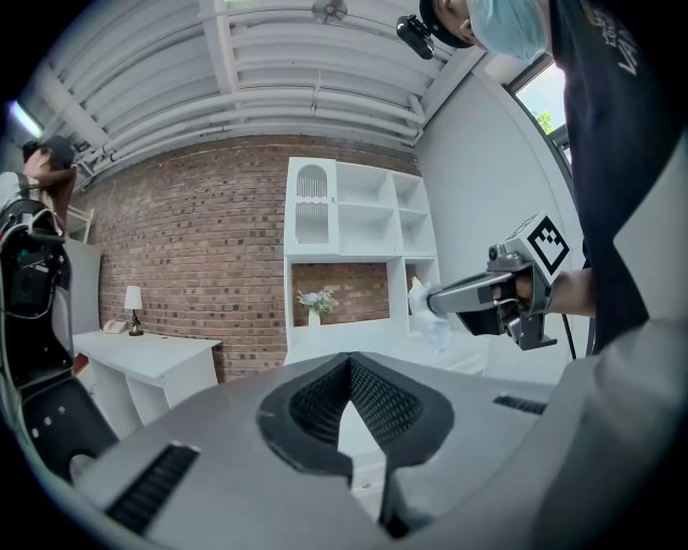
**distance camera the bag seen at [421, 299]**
Roughly 20.8 cm.

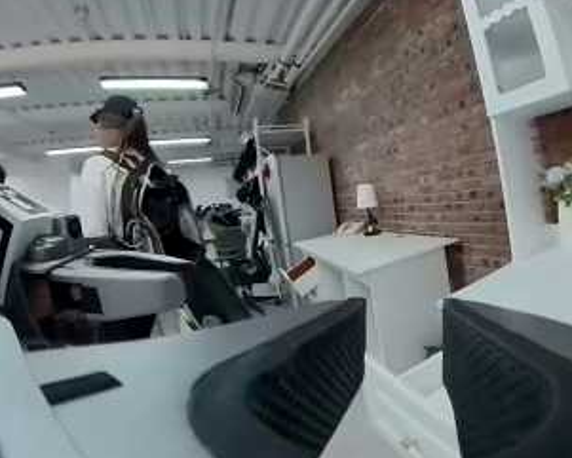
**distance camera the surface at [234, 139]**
Roughly 557.7 cm.

